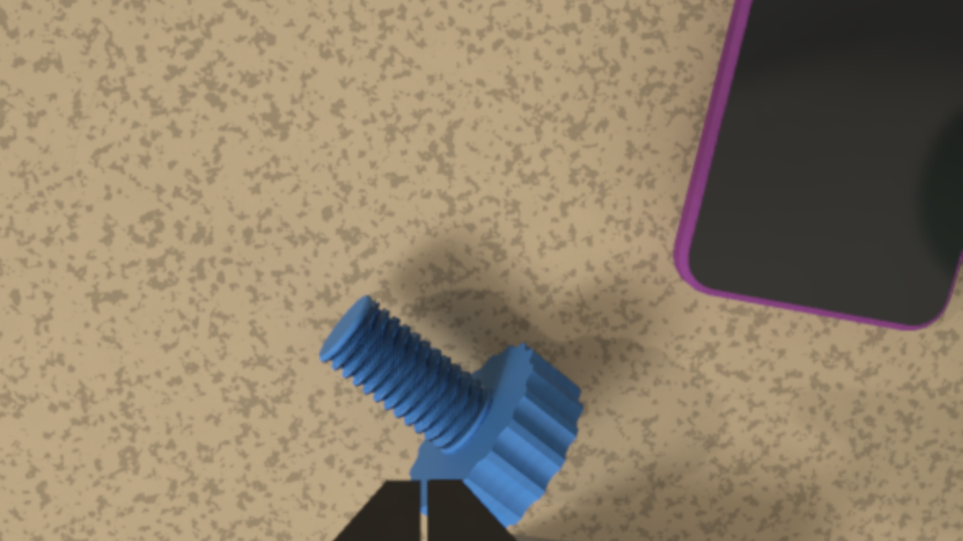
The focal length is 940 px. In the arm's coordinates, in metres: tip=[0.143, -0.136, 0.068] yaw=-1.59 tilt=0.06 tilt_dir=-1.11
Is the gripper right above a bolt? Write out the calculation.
Bolt: at (460, 414)
Spot straight below the gripper: (410, 380)
Offset right in the image: about 0.012 m
Offset up in the image: about -0.010 m
Image right, in the arm's axes = (cos(yaw), sin(yaw)) = (cos(-1.59), sin(-1.59)) = (-0.019, -1.000)
Image up, in the arm's axes = (-sin(yaw), cos(yaw)) = (1.000, -0.019)
Move = offset right * image right + offset up * image up = 0.012 * (-0.019, -1.000) + (-0.010) * (1.000, -0.019) = (-0.010, -0.012) m
Goal = tip + move = (0.143, -0.136) + (-0.010, -0.012) = (0.133, -0.148) m
Length of the move = sqrt((-0.010)^2 + (-0.012)^2) = 0.016 m
Lined up (within 0.02 m)? 0.016 < 0.02, so yes
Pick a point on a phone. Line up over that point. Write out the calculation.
Phone: at (839, 87)
Spot straight below the gripper: (410, 380)
Offset right in the image: about 0.111 m
Offset up in the image: about 0.066 m
Image right, in the arm's axes = (cos(yaw), sin(yaw)) = (cos(-1.59), sin(-1.59)) = (-0.019, -1.000)
Image up, in the arm's axes = (-sin(yaw), cos(yaw)) = (1.000, -0.019)
Move = offset right * image right + offset up * image up = 0.111 * (-0.019, -1.000) + 0.066 * (1.000, -0.019) = (0.064, -0.112) m
Goal = tip + move = (0.143, -0.136) + (0.064, -0.112) = (0.207, -0.248) m
Length of the move = sqrt(0.064^2 + (-0.112)^2) = 0.129 m
Lined up already (within 0.02 m)? 0.129 >= 0.02, so no
